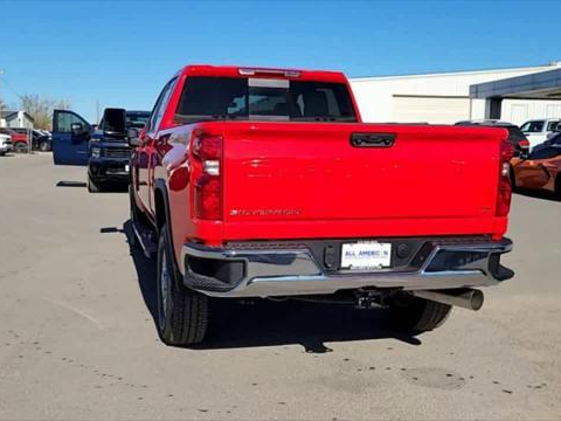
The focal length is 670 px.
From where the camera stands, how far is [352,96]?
6.48 meters

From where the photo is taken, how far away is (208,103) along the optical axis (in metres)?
5.93

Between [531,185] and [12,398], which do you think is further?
[531,185]

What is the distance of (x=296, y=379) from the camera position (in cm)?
421

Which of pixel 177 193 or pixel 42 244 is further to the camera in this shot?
pixel 42 244

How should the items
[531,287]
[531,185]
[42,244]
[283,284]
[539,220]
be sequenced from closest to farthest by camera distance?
1. [283,284]
2. [531,287]
3. [42,244]
4. [539,220]
5. [531,185]

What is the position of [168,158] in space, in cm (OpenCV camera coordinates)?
(-75, -35, 454)

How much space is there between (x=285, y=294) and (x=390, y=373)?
105cm

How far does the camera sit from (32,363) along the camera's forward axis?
4490 mm

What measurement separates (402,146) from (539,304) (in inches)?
115

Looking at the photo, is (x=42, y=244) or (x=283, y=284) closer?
(x=283, y=284)

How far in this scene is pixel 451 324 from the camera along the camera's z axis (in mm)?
5405

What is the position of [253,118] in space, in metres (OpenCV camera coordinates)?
(-0.24, -0.82, 6.01)

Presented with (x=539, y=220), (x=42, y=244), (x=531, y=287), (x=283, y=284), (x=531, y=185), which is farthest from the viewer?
(x=531, y=185)

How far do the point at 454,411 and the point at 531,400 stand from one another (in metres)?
0.52

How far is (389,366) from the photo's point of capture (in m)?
4.43

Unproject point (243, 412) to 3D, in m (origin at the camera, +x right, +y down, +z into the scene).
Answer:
(-0.20, 1.12, 3.73)

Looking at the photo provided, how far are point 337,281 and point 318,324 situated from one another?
1.66 meters

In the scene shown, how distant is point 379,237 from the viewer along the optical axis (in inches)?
157

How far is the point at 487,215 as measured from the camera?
413cm

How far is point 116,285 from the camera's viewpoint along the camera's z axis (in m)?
6.61

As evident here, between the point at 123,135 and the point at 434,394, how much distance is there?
4.95m

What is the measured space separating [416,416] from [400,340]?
134 cm
